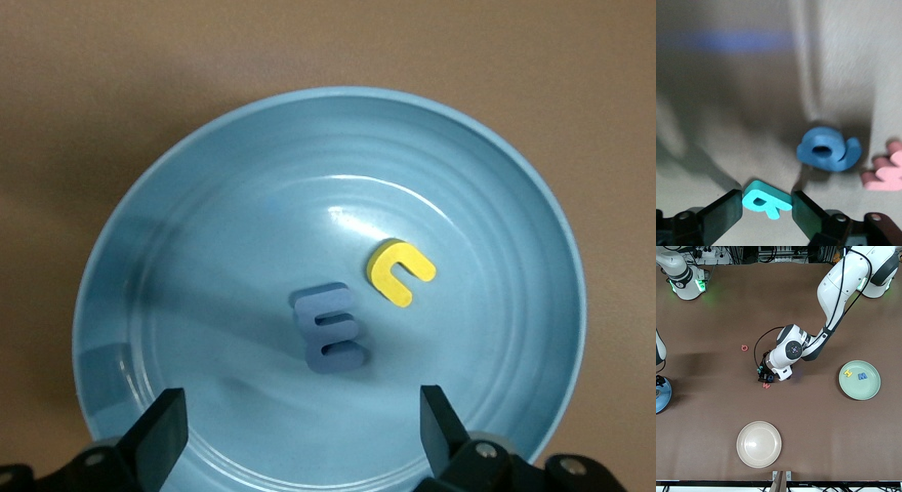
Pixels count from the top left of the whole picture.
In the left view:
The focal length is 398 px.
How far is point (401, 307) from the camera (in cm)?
17.2
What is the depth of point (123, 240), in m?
0.136
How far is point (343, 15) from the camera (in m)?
0.149
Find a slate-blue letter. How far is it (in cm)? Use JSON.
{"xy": [330, 329], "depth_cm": 16.4}
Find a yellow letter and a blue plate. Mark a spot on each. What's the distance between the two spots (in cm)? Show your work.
Yellow letter: at (384, 266), depth ≈ 15.9 cm
Blue plate: at (134, 298), depth ≈ 15.0 cm
Offset across the image ≈ 9.6 cm
Depth offset = 15.9 − 15.0 = 0.9 cm
Distance = √(offset across the image² + depth offset²) = √(9.6² + 0.9²) = 9.6 cm
